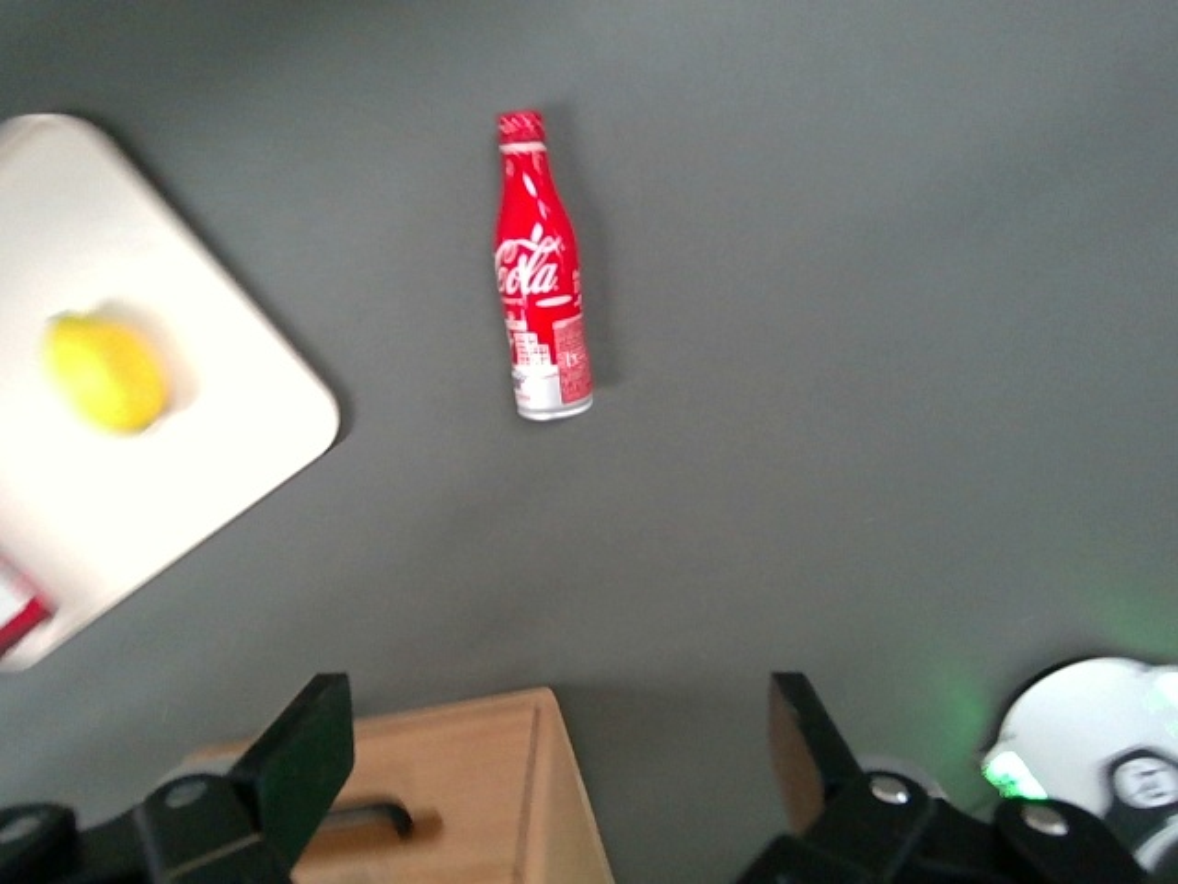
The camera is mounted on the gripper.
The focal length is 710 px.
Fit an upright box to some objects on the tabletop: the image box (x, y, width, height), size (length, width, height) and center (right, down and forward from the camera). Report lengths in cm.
- red coca-cola bottle: [495, 110, 98, 310]; [18.4, 5.0, 4.7]; [-3.1, -10.9, 45.3] cm

